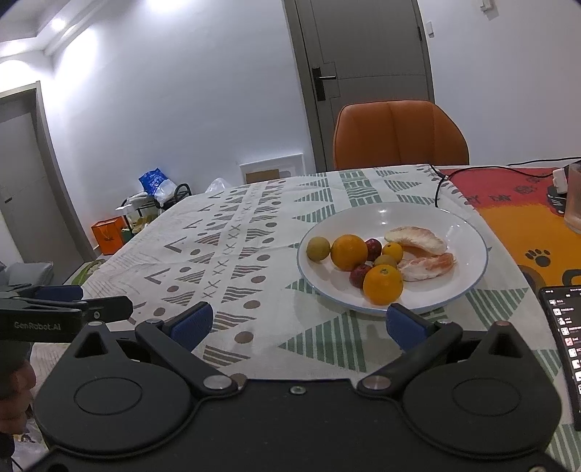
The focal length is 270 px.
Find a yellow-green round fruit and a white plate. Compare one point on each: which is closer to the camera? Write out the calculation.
Yellow-green round fruit: pixel (317, 248), depth ≈ 28.8 cm
White plate: pixel (368, 222), depth ≈ 34.6 cm
Comparison: 28.8 < 34.6
Answer: yellow-green round fruit
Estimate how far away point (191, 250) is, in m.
0.421
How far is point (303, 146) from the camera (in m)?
1.756
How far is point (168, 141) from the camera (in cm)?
181.0
